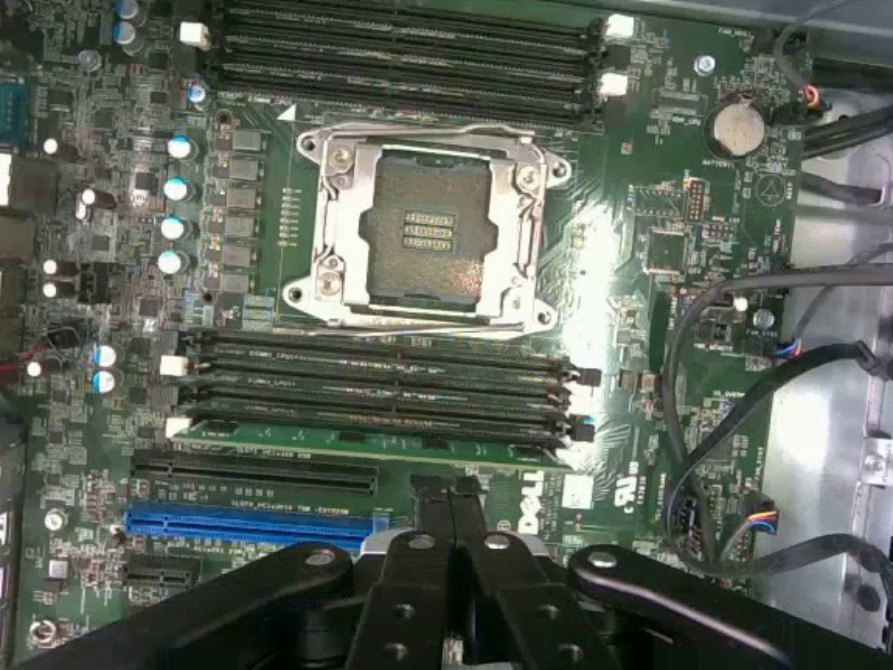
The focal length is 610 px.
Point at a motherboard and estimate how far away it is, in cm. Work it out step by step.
Position in the image: (368, 233)
Opposite edges: (0, 301), (714, 281)
Size in pixels = sqrt((714 - 0)^2 + (301 - 281)^2) = 714 px
Actual size ≈ 26.8 cm
Depth = focal length * actual size / size in pixels = 610 * 26.8 / 714 = 22.9 cm
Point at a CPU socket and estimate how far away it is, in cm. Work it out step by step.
Position in the image: (427, 213)
Opposite edges: (315, 227), (541, 232)
Size in pixels = sqrt((541 - 315)^2 + (232 - 227)^2) = 226 px
Actual size ≈ 8.6 cm
Depth = focal length * actual size / size in pixels = 610 * 8.6 / 226 = 23.2 cm
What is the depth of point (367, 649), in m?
0.073
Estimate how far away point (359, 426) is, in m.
0.236
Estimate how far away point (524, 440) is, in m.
0.238
